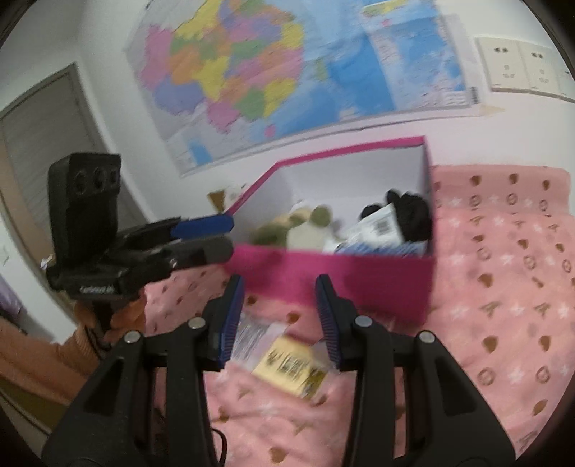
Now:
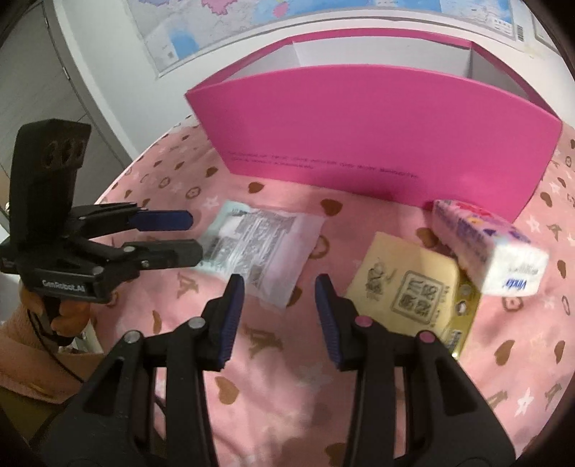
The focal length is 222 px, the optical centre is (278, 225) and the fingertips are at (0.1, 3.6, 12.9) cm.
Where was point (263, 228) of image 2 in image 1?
[251, 330]
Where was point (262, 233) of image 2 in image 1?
[250, 333]
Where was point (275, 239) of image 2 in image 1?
[255, 338]
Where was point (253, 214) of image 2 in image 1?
[247, 320]
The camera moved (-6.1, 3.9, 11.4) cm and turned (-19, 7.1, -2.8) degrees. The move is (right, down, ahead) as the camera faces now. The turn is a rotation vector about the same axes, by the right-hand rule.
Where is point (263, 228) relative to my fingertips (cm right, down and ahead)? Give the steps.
Same point in image 1: (251, 330)
Lens distortion: too large to triangulate
Depth ≈ 16.4 cm
Right of the camera = (x - centre x) * depth / focal length = (263 - 278) * 16.4 / 222 = -1.1 cm
Down from the camera = (y - centre y) * depth / focal length = (228 - 225) * 16.4 / 222 = 0.2 cm
From the fingertips = (right, down, depth) - fingertips = (-1.1, 0.2, 16.4) - (0.1, 3.6, 12.9) = (-1.2, -3.4, 3.5) cm
Would the fingertips close on that exact spot? no
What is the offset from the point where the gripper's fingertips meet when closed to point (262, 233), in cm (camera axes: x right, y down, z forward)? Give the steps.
Same point in image 1: (250, 333)
Lens distortion: too large to triangulate
Depth ≈ 16.2 cm
Right of the camera = (x - centre x) * depth / focal length = (262 - 278) * 16.2 / 222 = -1.2 cm
Down from the camera = (y - centre y) * depth / focal length = (233 - 225) * 16.2 / 222 = 0.6 cm
From the fingertips = (right, down, depth) - fingertips = (-1.2, 0.6, 16.2) - (0.1, 3.6, 12.9) = (-1.3, -3.0, 3.3) cm
Would the fingertips close on that exact spot? no
